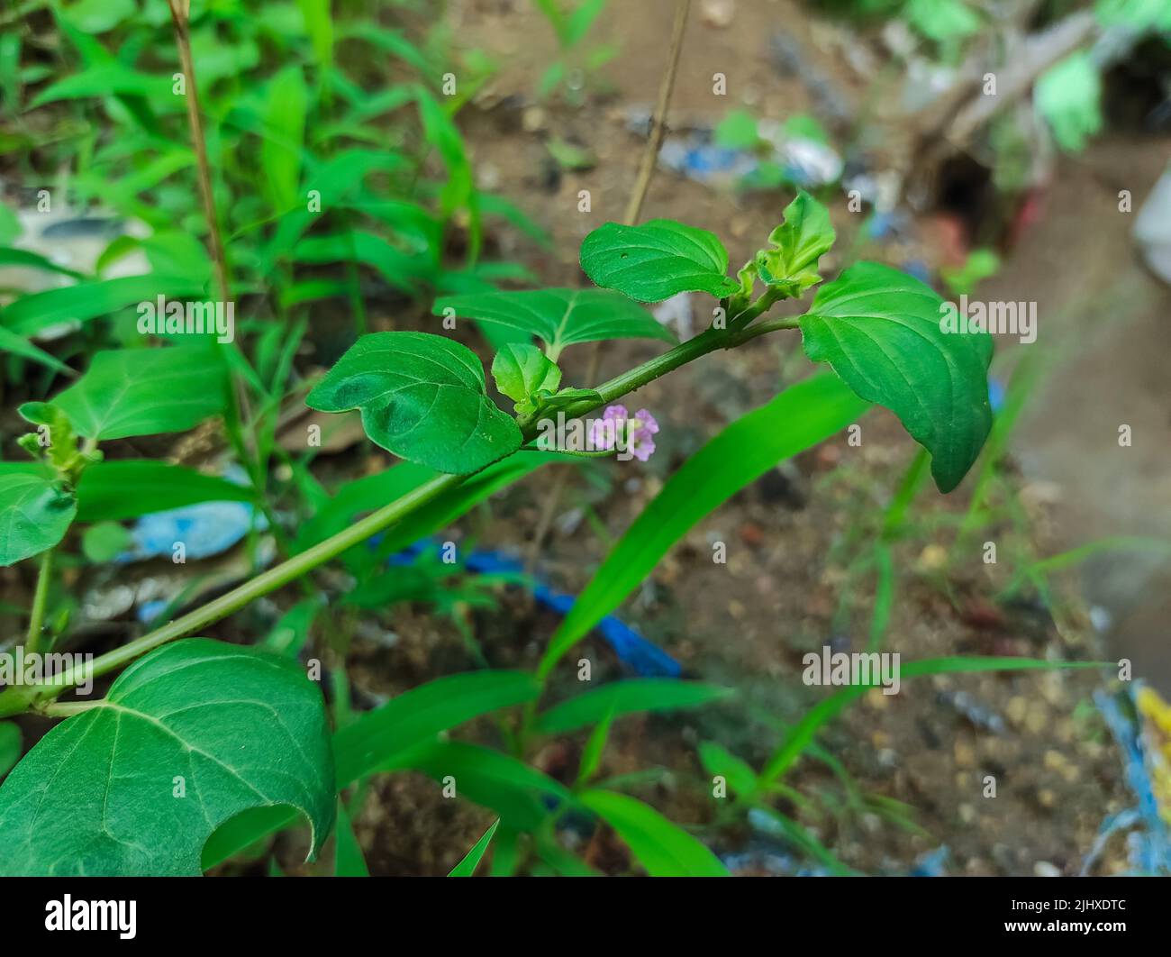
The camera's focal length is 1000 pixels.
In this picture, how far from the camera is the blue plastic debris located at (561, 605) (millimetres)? 232 millimetres.
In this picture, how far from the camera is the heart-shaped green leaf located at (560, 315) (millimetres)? 139 millimetres.
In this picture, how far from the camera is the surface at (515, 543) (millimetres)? 249 millimetres.
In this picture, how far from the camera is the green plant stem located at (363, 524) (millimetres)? 127 millimetres.
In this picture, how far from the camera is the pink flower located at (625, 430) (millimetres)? 125 millimetres.
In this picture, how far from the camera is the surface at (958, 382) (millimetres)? 111 millimetres.
